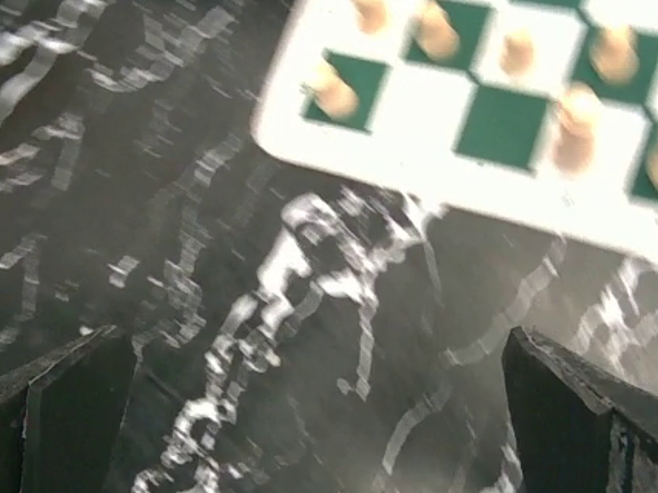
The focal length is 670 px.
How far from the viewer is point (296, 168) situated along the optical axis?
1.021 ft

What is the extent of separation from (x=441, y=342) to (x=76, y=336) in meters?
0.179

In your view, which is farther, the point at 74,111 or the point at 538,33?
the point at 74,111

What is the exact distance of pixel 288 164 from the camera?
0.313 meters

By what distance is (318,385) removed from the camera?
286 millimetres

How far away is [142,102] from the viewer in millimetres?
347

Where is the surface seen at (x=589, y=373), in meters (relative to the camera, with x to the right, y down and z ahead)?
(0.044, 0.021, 0.110)

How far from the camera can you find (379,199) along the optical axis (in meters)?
0.295

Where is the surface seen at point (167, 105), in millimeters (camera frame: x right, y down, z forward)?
(-81, -71, 342)

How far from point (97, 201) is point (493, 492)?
23.3 centimetres

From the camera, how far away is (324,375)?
28.6 cm

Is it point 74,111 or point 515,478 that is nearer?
point 515,478

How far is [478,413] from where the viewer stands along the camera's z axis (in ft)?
0.861

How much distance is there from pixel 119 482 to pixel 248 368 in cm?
8.1

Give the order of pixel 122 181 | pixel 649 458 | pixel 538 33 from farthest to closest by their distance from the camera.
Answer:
pixel 122 181, pixel 538 33, pixel 649 458

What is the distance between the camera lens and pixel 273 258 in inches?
12.02

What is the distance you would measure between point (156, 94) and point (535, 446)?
0.915 feet

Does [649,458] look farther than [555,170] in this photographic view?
No

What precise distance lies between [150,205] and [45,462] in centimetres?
23.4

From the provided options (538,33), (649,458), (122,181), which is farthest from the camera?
(122,181)

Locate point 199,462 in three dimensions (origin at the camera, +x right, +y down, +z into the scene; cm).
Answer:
(-5.7, 9.6, 29.4)

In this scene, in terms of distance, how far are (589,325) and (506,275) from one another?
0.038 m

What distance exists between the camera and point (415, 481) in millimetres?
264
